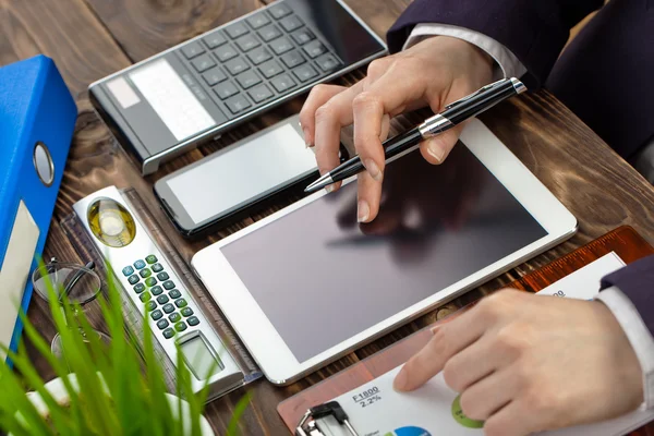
1. Can you tell how far the white shirt cuff @ column 475, row 39 is from the camera?
A) 26.6 inches
B) 12.1 inches
C) 2.5 inches
D) 5.5 inches
A
2. Can you tell how far the white tablet @ column 382, row 261 is from the camera?
A) 11.5 inches
B) 24.5 inches
B
3. Can you tell how far the black pen @ column 428, row 128 is from the camera?
A) 17.2 inches
B) 25.2 inches
C) 11.7 inches
B
4. Can you tell how far the pen silver clip @ column 476, row 93 is from the camera?
A) 6.1 inches
B) 25.6 inches
C) 12.5 inches
B
